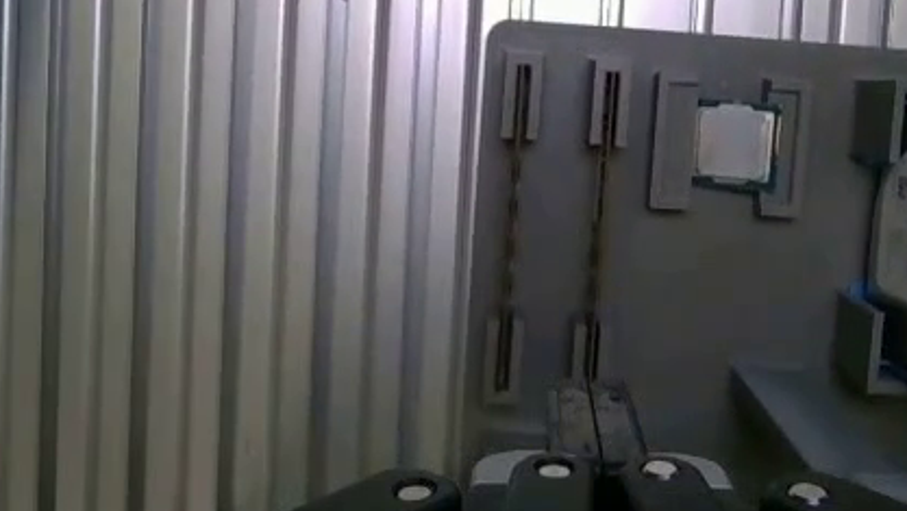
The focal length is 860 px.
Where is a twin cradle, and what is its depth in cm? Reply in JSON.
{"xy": [505, 355], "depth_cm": 35.5}
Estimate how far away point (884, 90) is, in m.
0.340
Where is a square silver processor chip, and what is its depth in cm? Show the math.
Position in the image: (731, 142)
Edge pixels: (735, 103), (735, 185)
Apparent size = 185 - 103 = 82 px
Physical size ~ 3.5 cm
Distance = focal length * physical size / apparent size = 860 * 3.5 / 82 = 36.7 cm
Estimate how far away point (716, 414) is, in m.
0.375
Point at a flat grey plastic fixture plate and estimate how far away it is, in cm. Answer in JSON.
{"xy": [701, 329], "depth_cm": 37.3}
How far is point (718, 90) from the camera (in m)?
0.366
